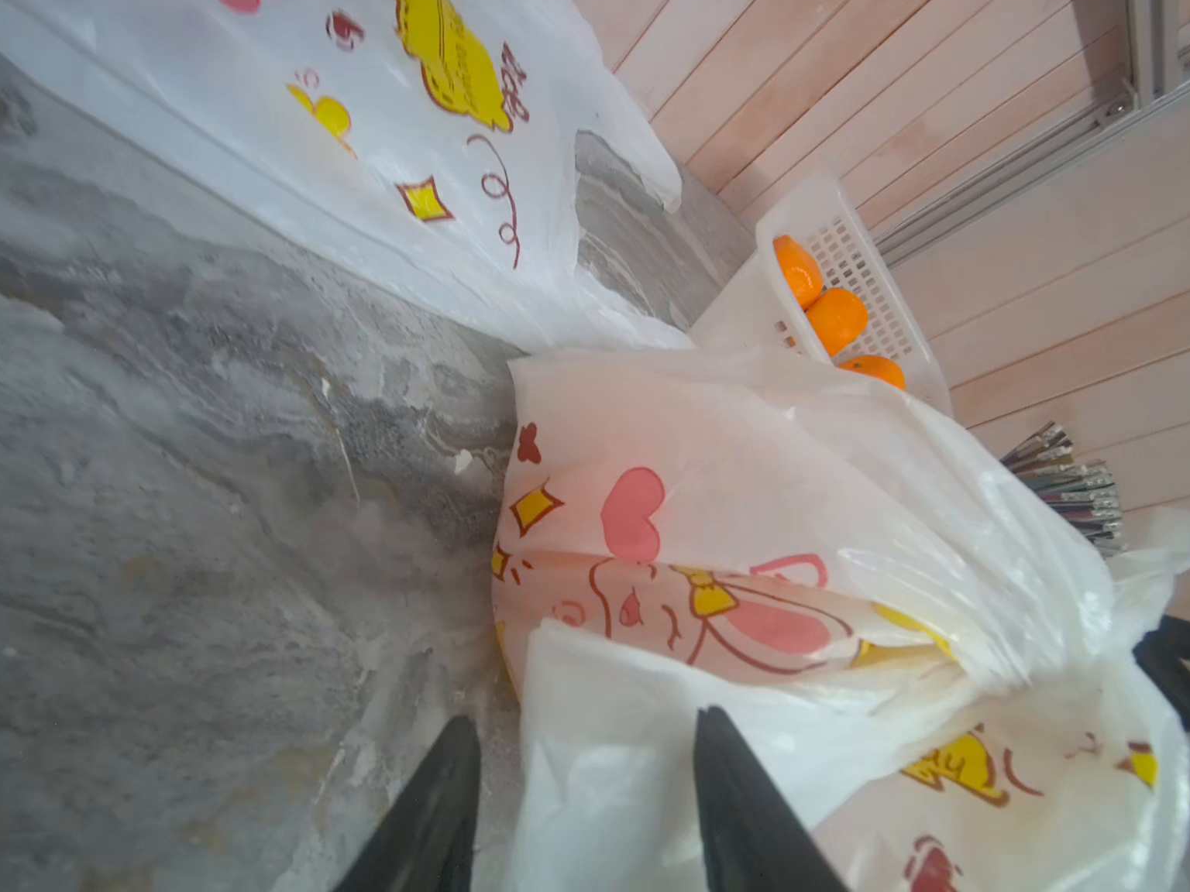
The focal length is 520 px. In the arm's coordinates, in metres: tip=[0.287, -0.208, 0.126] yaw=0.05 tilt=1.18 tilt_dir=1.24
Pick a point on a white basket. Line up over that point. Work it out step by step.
White basket: pixel (751, 316)
Going straight down, the gripper lands at: (531, 739)
Gap right in the picture ≈ 0.151 m
Gap up in the picture ≈ 0.214 m
Picture right, in the arm's axes = (cos(yaw), sin(yaw)) = (cos(0.05), sin(0.05)) = (0.999, 0.050)
Picture up, in the arm's axes = (-sin(yaw), cos(yaw)) = (-0.050, 0.999)
Move = gap right * picture right + gap up * picture up = 0.151 * (0.999, 0.050) + 0.214 * (-0.050, 0.999) = (0.140, 0.221) m
New position = tip + move = (0.287, -0.208) + (0.140, 0.221) = (0.427, 0.013) m
Distance to move = sqrt(0.140^2 + 0.221^2) = 0.262 m
Lined up before moving (within 0.02 m)? 0.262 >= 0.02, so no
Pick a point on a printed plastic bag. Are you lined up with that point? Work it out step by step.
Printed plastic bag: pixel (374, 100)
Going straight down, the gripper lands at: (531, 739)
Gap right in the picture ≈ -0.063 m
Gap up in the picture ≈ 0.231 m
Picture right, in the arm's axes = (cos(yaw), sin(yaw)) = (cos(0.05), sin(0.05)) = (0.999, 0.050)
Picture up, in the arm's axes = (-sin(yaw), cos(yaw)) = (-0.050, 0.999)
Move = gap right * picture right + gap up * picture up = -0.063 * (0.999, 0.050) + 0.231 * (-0.050, 0.999) = (-0.074, 0.228) m
New position = tip + move = (0.287, -0.208) + (-0.074, 0.228) = (0.213, 0.020) m
Distance to move = sqrt((-0.074)^2 + 0.228^2) = 0.240 m
Lined up (within 0.02 m)? 0.240 >= 0.02, so no
